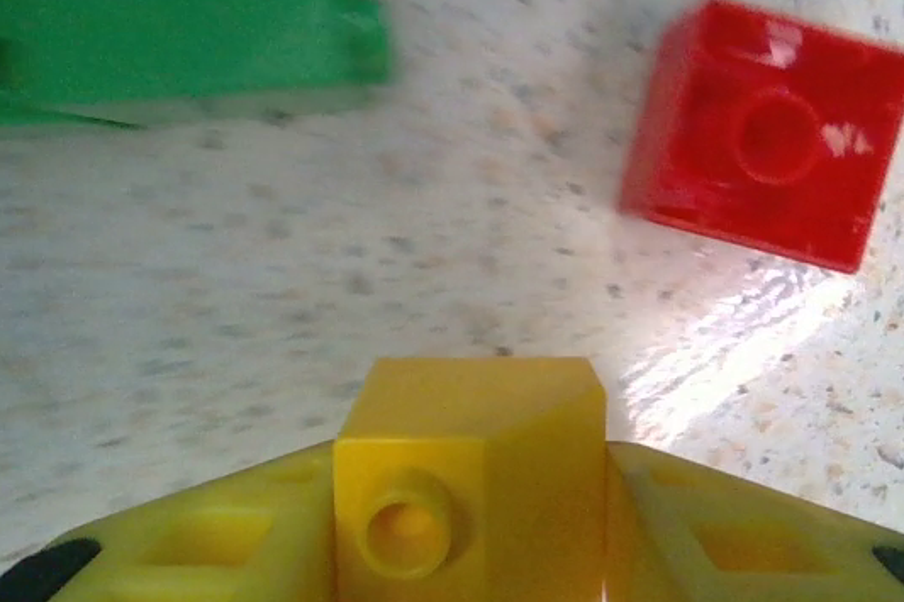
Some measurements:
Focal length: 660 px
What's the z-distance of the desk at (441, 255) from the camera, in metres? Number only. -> 0.114
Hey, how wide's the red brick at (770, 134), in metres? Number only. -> 0.035
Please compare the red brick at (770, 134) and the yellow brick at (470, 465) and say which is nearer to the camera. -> yellow brick
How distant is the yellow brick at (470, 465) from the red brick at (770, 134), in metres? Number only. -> 0.061
